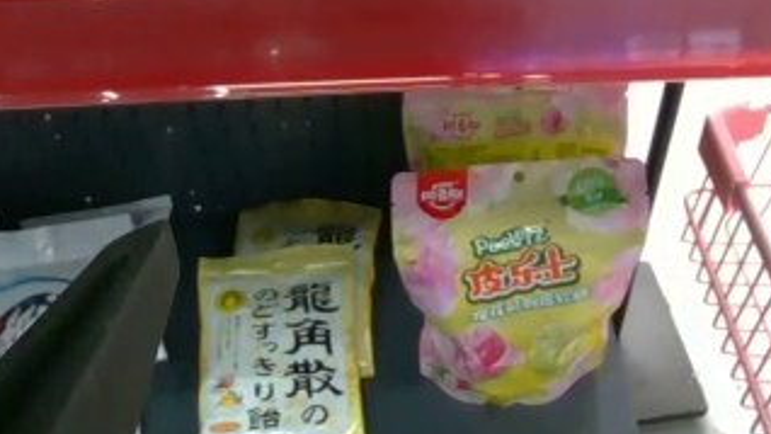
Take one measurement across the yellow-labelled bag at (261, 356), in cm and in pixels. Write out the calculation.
True size ≈ 12.2 cm
Edges: (200, 360), (352, 352)
Apparent size = √((352 − 200)² + (360 − 352)²) = 152 px
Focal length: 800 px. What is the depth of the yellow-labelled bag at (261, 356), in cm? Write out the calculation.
Distance from the camera = focal length × true size / apparent size = 800 × 12.2 / 152 = 64.2 cm
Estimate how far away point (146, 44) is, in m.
0.270
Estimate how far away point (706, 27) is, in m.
0.276
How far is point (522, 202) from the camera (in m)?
0.534
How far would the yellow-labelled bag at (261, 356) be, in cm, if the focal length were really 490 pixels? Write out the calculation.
Distance from the camera = focal length × true size / apparent size = 490 × 12.2 / 152 = 39.3 cm
